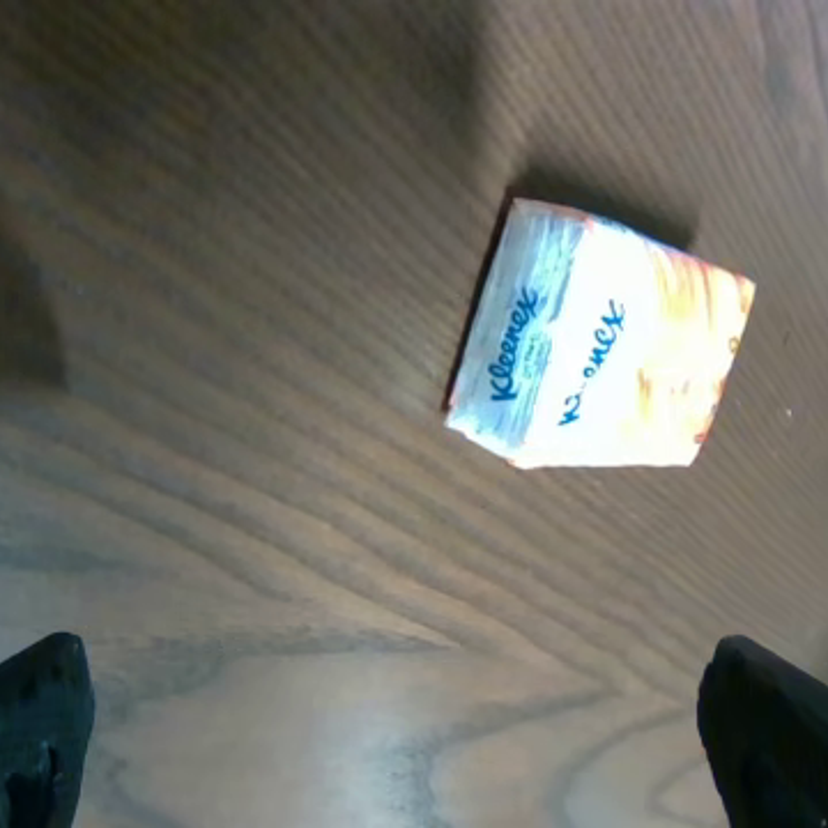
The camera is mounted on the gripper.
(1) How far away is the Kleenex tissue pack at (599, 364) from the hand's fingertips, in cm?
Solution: 8.8 cm
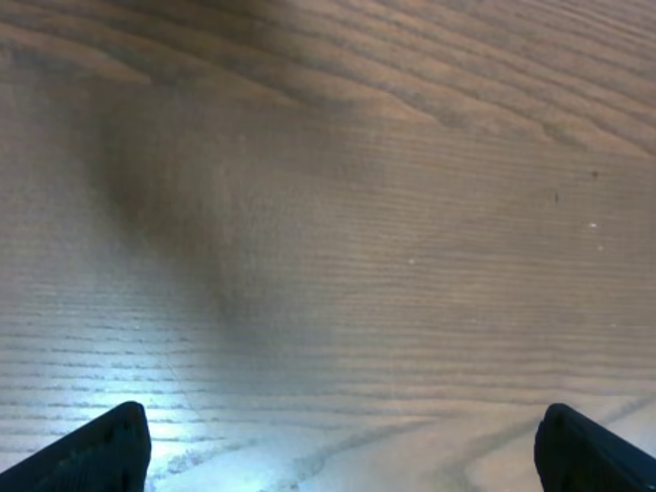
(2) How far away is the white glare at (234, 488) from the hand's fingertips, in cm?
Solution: 19.0 cm
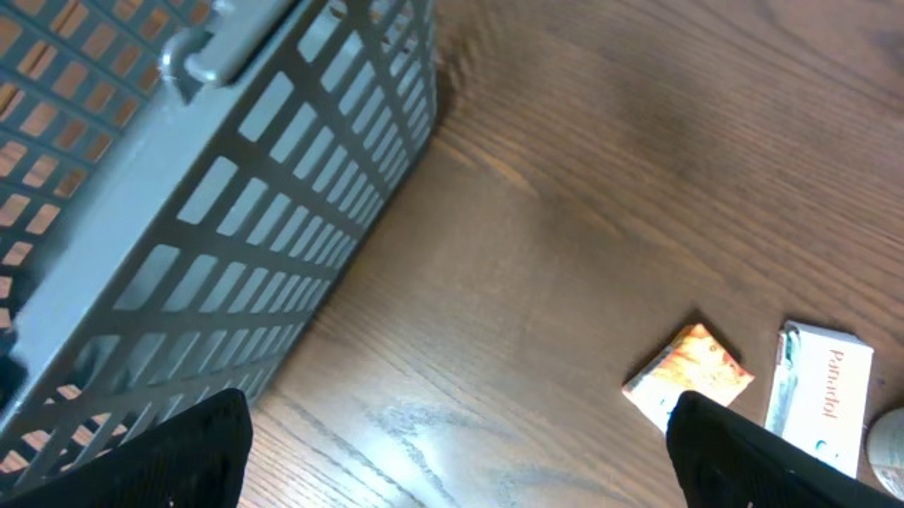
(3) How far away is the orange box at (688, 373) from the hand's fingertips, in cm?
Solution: 28.8 cm
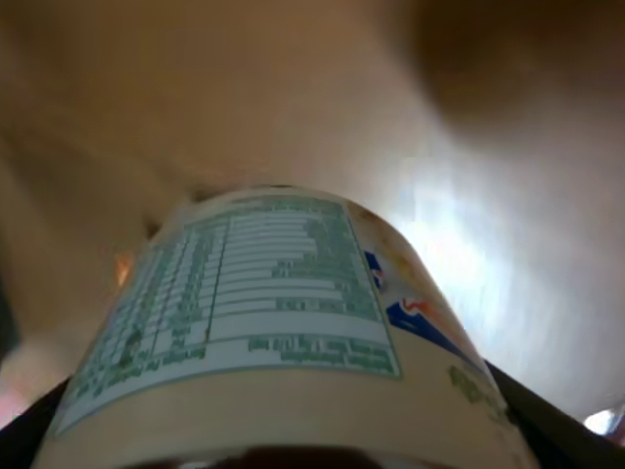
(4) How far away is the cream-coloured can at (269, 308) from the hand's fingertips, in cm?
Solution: 3.8 cm
